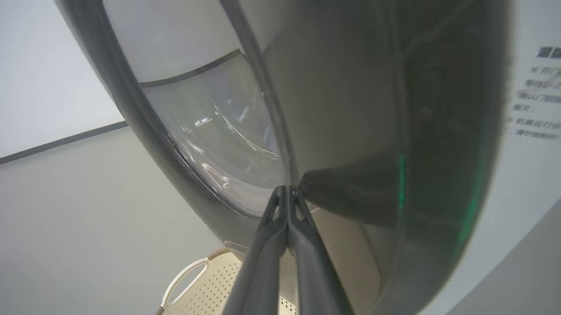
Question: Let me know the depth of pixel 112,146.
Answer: Roughly 1210 mm.

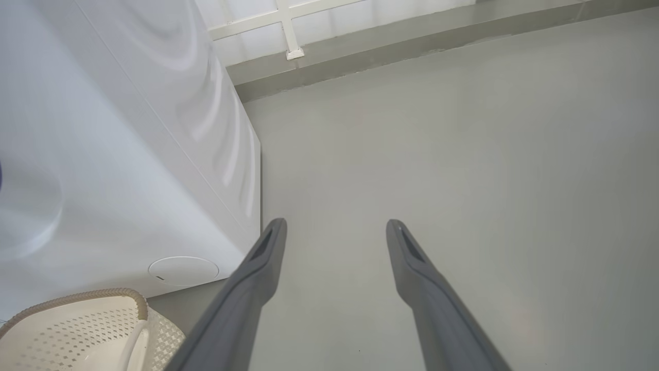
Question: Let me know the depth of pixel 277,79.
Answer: Roughly 872 mm.

